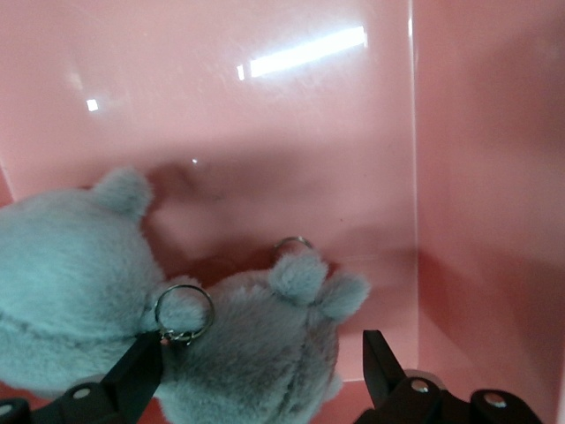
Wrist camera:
Input: If this photo were rotated 180 degrees, which side would the fuzzy grey plush toy located at x=83, y=282 be on, left or right?
Output: Right.
Input: If someone blew on the fuzzy grey plush toy located at x=83, y=282 from the side facing the middle of the photo, which way would it drift in the image, left or right?
Output: Left.
